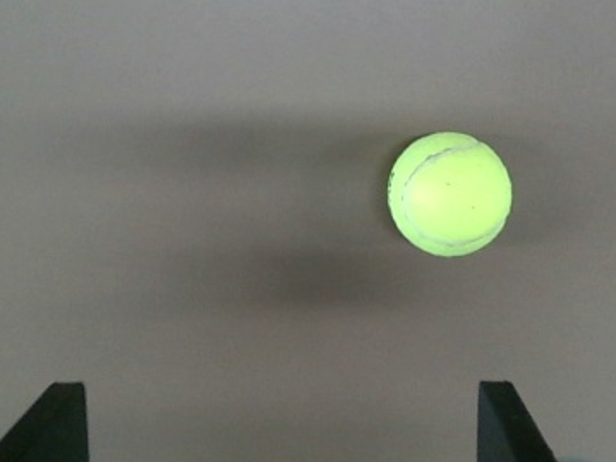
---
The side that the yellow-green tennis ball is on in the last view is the right.
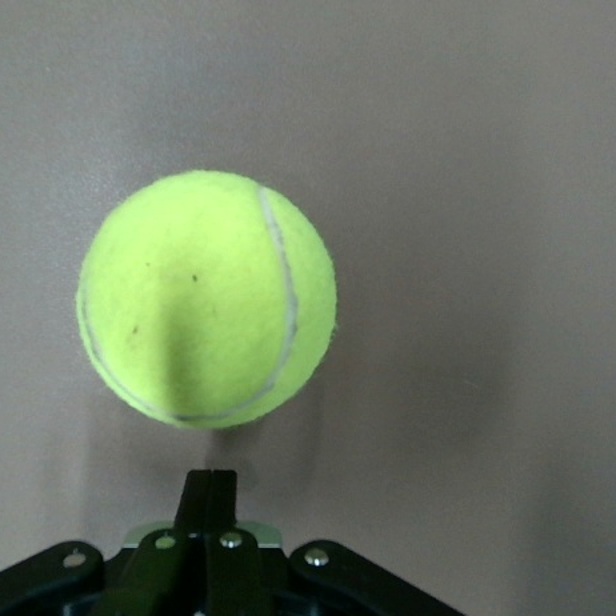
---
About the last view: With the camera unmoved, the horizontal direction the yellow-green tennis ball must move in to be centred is right.
